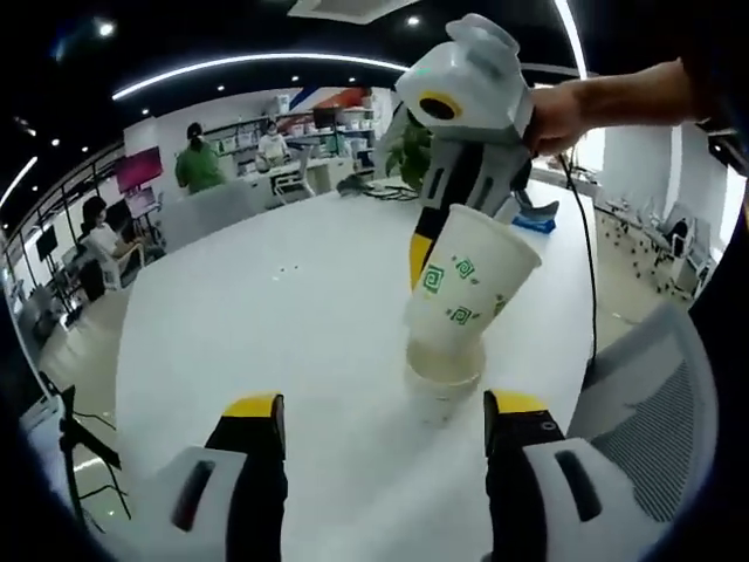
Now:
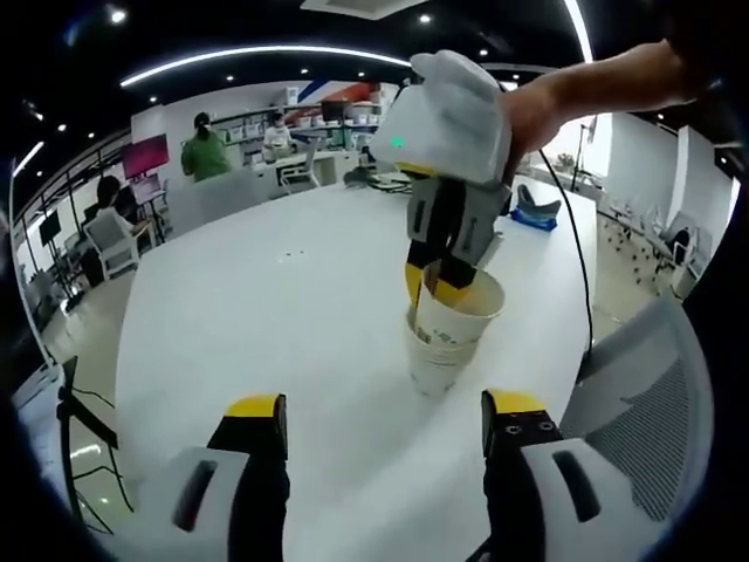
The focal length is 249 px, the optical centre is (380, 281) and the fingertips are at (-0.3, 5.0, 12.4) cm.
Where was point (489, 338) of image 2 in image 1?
[492, 345]
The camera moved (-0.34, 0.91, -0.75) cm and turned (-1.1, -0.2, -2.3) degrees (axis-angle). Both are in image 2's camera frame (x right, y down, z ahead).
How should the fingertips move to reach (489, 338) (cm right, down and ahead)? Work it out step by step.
Same point in image 1: (492, 345)
Lens distortion: small
Corrected for the turn = (492, 345) rotated by (1.1, 0.2, 2.3) degrees = (490, 344)
Parallax in y = 344 - 338 = 6 px, too small to triangulate
Depth by eye ≈ 33.5 cm
Right of the camera ≈ 16.1 cm
Down from the camera ≈ 8.5 cm
From the fingertips = (right, down, depth) - fingertips = (16.1, 8.5, 33.5) - (-0.3, 5.0, 12.4) = (16.4, 3.5, 21.1) cm
Between the fingers? no
